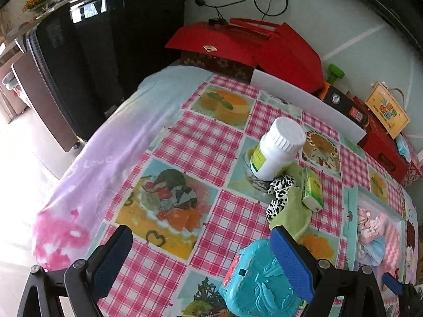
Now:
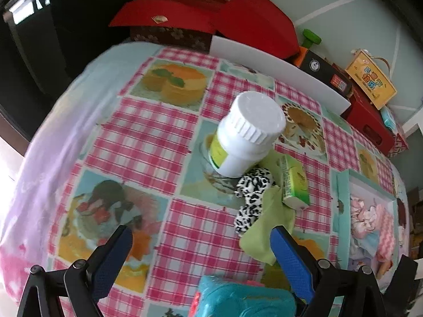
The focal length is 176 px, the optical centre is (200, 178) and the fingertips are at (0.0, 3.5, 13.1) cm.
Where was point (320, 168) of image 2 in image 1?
[334, 184]
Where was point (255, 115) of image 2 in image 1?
[286, 133]
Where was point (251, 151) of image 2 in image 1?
[282, 157]
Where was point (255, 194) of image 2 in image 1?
[283, 191]
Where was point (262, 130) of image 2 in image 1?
[290, 142]
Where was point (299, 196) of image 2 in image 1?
[315, 197]
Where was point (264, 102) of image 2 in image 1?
[292, 125]
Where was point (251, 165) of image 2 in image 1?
[281, 170]
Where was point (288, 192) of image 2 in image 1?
[306, 193]
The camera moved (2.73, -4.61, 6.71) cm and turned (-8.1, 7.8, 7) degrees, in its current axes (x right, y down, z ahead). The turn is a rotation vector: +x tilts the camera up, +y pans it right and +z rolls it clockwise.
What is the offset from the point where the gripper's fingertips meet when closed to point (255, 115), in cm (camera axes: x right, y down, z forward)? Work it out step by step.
In image 1: (286, 133)
Lens distortion: too large to triangulate
Depth: about 13.2 cm
Right of the camera: about 4.5 cm
Down from the camera: about -5.1 cm
Offset = (right, down, depth) - fingertips = (4.5, -5.1, 13.2) - (0.0, 3.5, 13.1) = (4.5, -8.6, 0.1) cm
Between the fingers? no
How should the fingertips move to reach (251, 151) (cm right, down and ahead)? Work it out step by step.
In image 1: (282, 157)
Lens distortion: too large to triangulate
Depth: about 15.5 cm
Right of the camera: about 4.7 cm
Down from the camera: about -2.5 cm
Offset = (right, down, depth) - fingertips = (4.7, -2.5, 15.5) - (0.0, 3.5, 13.1) = (4.7, -6.0, 2.4) cm
Between the fingers? no
